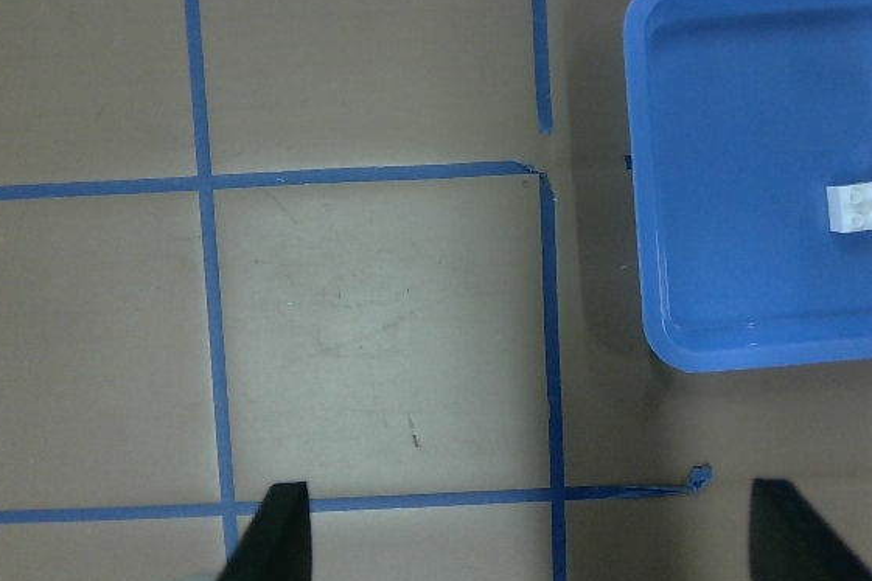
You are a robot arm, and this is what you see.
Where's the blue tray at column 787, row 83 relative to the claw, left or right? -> right
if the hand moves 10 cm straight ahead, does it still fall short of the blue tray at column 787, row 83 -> yes
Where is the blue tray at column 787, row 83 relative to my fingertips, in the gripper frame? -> right by 20.1 cm, up by 12.2 cm and forward by 35.1 cm
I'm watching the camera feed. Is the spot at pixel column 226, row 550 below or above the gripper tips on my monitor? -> below
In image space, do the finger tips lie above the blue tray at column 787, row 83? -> no
